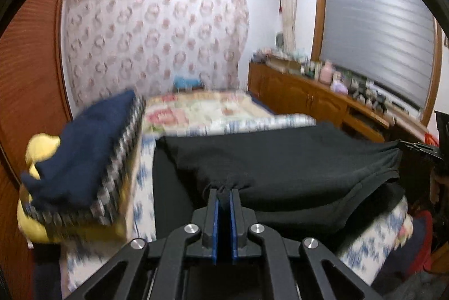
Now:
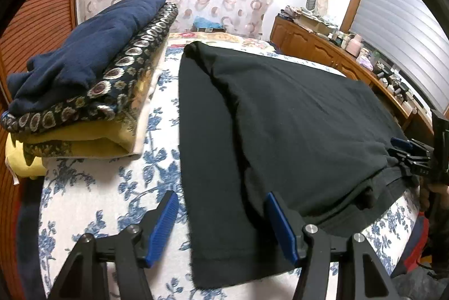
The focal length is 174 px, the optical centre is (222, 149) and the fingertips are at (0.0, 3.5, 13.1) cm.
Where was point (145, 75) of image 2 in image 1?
[124, 182]
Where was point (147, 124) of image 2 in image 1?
[133, 217]
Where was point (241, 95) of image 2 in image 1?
[200, 180]
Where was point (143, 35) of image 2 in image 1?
[117, 149]
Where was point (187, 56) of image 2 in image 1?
[158, 148]
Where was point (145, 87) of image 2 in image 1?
[126, 192]
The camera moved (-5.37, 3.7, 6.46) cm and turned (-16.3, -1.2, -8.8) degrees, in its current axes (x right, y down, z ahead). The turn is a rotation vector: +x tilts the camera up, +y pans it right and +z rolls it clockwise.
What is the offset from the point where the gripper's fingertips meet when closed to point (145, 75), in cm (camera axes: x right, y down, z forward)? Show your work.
Same point in image 1: (124, 182)
Lens distortion: too large to triangulate
Depth ≈ 14.3 cm
Right of the camera ≈ -7.4 cm
Down from the camera ≈ -7.0 cm
From the fingertips = (right, down, depth) - fingertips = (-7.4, -7.0, 14.3) - (0.0, 3.5, 13.1) = (-7.4, -10.5, 1.2) cm
Between the fingers? no
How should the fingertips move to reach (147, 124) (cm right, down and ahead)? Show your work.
Same point in image 1: (133, 217)
Lens distortion: too large to triangulate
Depth ≈ 15.5 cm
Right of the camera ≈ -7.2 cm
Down from the camera ≈ -2.4 cm
From the fingertips = (right, down, depth) - fingertips = (-7.2, -2.4, 15.5) - (0.0, 3.5, 13.1) = (-7.2, -5.9, 2.4) cm
Between the fingers? no
